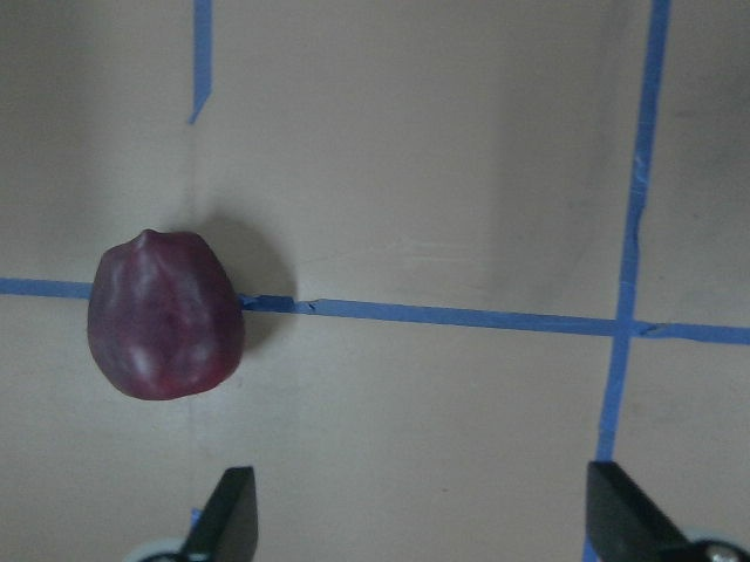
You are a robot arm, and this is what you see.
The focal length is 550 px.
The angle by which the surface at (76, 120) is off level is 0°.
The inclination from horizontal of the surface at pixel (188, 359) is 30°.
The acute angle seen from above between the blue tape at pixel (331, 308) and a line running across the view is 4°.
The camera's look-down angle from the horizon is 80°.
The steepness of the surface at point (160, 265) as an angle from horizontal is 20°.
